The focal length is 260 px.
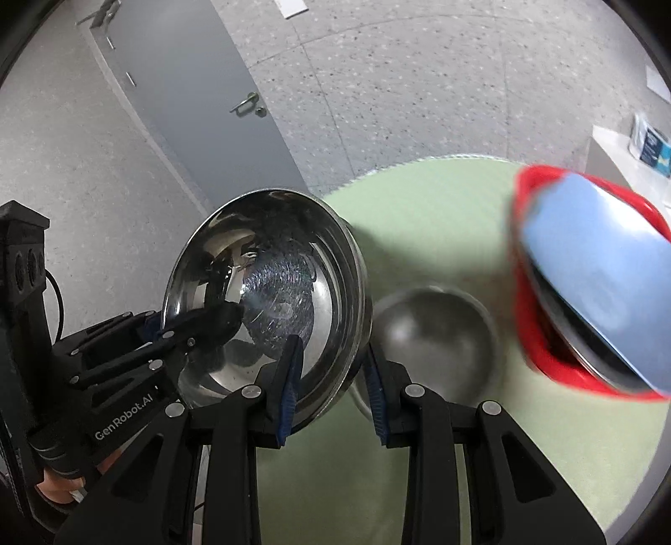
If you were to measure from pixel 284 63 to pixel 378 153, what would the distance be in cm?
46.5

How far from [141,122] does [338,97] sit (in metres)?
1.195

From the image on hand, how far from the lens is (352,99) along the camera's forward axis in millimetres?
686

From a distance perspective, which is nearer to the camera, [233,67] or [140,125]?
[233,67]

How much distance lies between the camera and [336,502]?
0.153 metres

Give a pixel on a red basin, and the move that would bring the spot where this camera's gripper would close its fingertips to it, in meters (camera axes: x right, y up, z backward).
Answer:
[528,314], offset (0.115, 0.016, 0.011)

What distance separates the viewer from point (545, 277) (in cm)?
10.8

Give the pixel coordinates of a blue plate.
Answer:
[596,268]

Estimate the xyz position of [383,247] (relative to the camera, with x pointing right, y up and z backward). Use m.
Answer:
(0.063, 0.037, -0.293)

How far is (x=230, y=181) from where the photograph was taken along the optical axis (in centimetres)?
131.3

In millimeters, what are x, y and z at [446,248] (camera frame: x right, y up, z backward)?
(128, 34, -260)

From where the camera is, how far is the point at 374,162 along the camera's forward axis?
86.9 centimetres

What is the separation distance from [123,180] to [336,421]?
1.576 meters

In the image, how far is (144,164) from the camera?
3.685 ft

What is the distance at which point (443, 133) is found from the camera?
67.0 centimetres

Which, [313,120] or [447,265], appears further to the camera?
[313,120]

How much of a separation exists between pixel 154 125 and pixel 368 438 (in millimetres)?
1702

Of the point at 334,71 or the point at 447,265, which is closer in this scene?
the point at 447,265

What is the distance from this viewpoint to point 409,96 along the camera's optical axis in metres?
0.610
